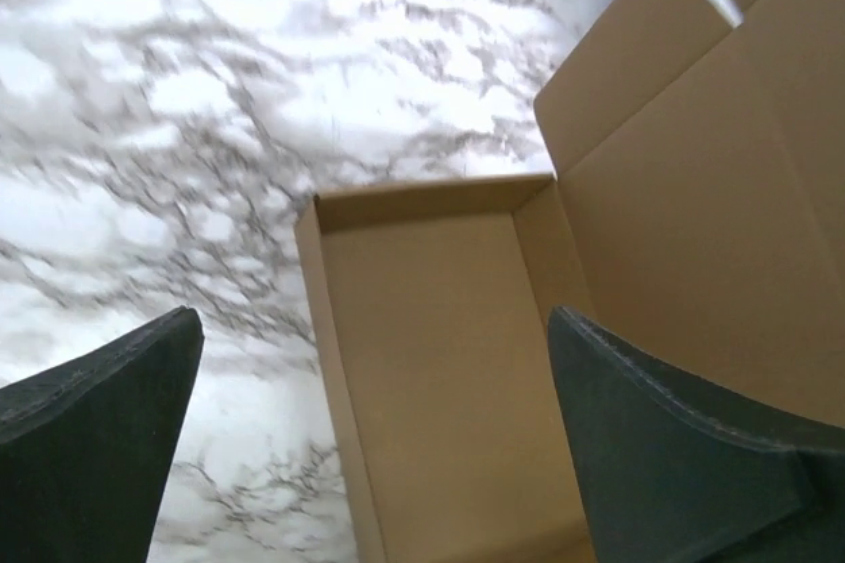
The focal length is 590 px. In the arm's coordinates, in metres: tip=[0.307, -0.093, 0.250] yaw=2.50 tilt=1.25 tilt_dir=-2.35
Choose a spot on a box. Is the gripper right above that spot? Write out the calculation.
Box: at (743, 226)
Spot straight below the gripper: (242, 404)
Gap right in the picture ≈ 0.187 m
Gap up in the picture ≈ 0.064 m
Picture right, in the arm's axes = (cos(yaw), sin(yaw)) = (cos(2.50), sin(2.50)) = (-0.801, 0.598)
Picture up, in the arm's axes = (-sin(yaw), cos(yaw)) = (-0.598, -0.801)
Move = gap right × picture right + gap up × picture up = 0.187 × (-0.801, 0.598) + 0.064 × (-0.598, -0.801) = (-0.188, 0.061) m
Target = tip + move = (0.307, -0.093) + (-0.188, 0.061) = (0.119, -0.032) m
Distance to move = √((-0.188)² + 0.061²) = 0.198 m
Lined up (within 0.02 m)? 0.198 ≥ 0.02, so no
